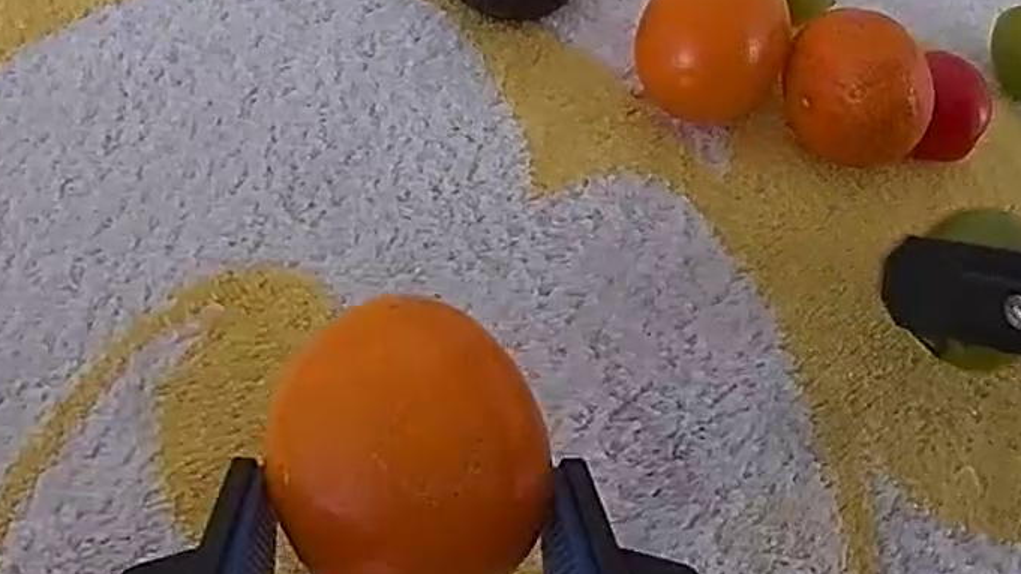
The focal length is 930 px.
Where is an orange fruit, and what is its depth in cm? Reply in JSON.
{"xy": [407, 454], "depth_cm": 10.6}
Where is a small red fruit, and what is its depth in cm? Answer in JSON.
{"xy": [964, 102], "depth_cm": 20.1}
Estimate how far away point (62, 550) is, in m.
0.15
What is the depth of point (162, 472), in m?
0.16
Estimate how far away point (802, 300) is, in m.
0.19
